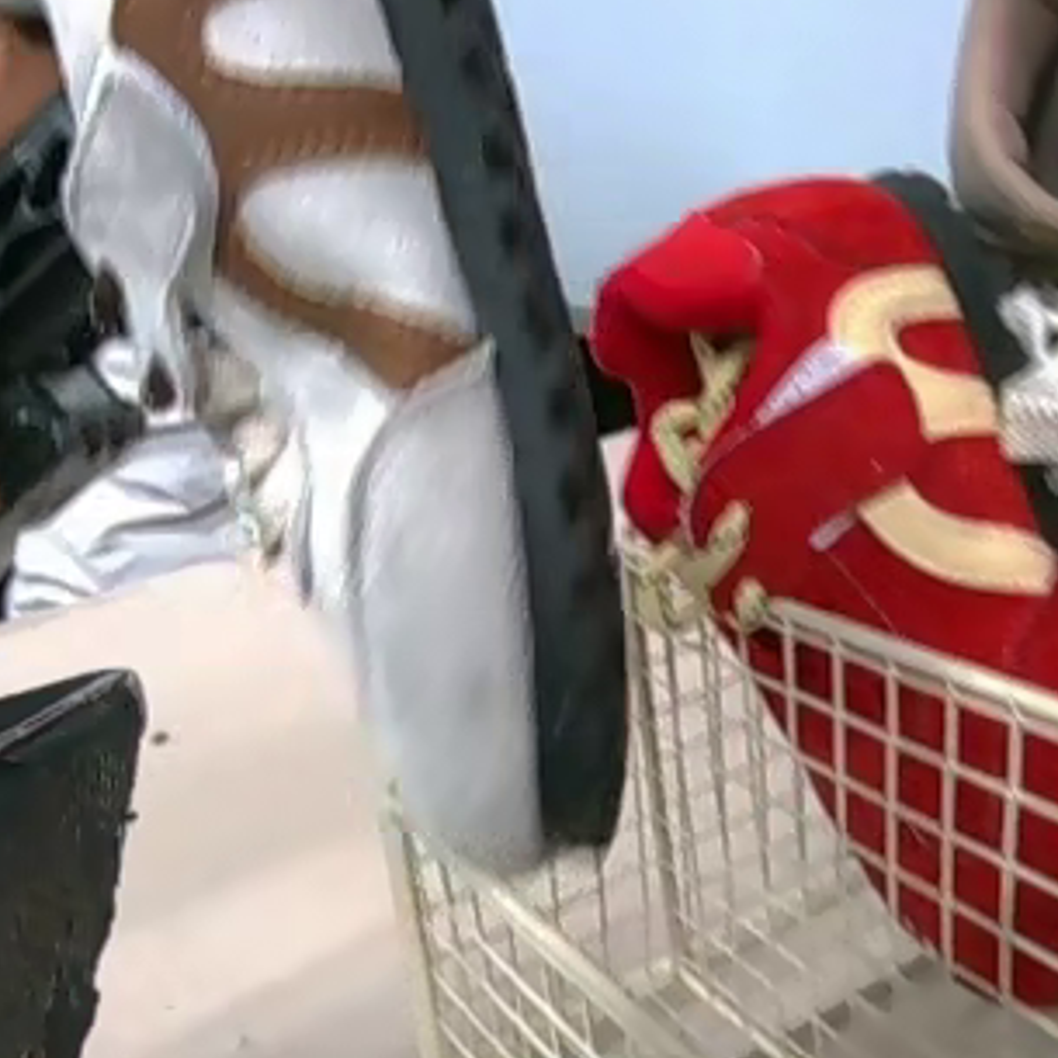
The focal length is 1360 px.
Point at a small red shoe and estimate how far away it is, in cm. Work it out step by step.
Pixel: (809, 345)
Endpoints: (756, 191), (977, 986)
Size in pixels = sqrt((977 - 756)^2 + (986 - 191)^2) = 825 px
True size: about 15.1 cm
Depth = focal length * true size / size in pixels = 1360 * 15.1 / 825 = 24.9 cm
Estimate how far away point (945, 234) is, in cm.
25.6
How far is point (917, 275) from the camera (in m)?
0.245
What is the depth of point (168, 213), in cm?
18.0
